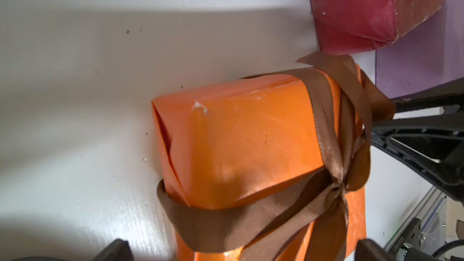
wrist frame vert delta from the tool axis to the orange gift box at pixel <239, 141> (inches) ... up by 1.2
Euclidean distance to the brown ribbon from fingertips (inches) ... 0.8
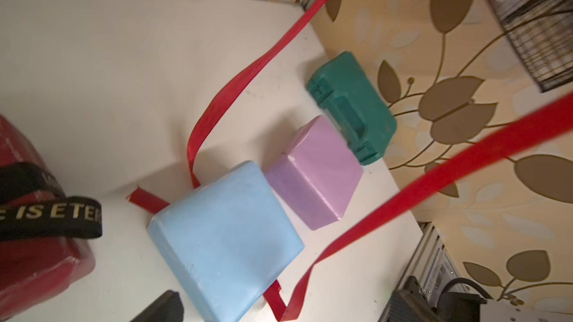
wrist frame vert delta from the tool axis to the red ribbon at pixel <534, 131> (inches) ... up by 2.6
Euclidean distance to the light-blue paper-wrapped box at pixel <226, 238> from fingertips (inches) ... 6.0
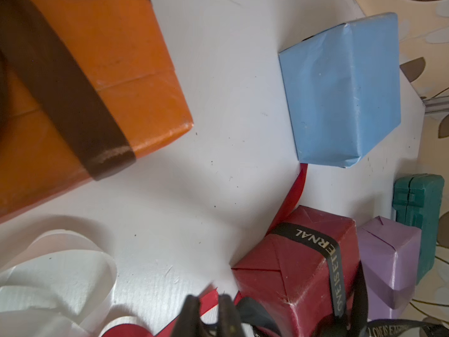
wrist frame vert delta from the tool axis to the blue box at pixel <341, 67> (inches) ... up by 3.6
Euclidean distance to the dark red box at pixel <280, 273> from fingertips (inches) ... 5.6
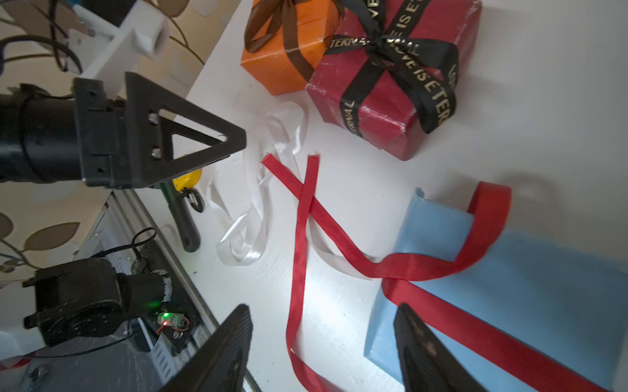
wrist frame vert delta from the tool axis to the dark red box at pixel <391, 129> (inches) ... up by 1.6
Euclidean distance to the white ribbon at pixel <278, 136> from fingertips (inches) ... 11.9
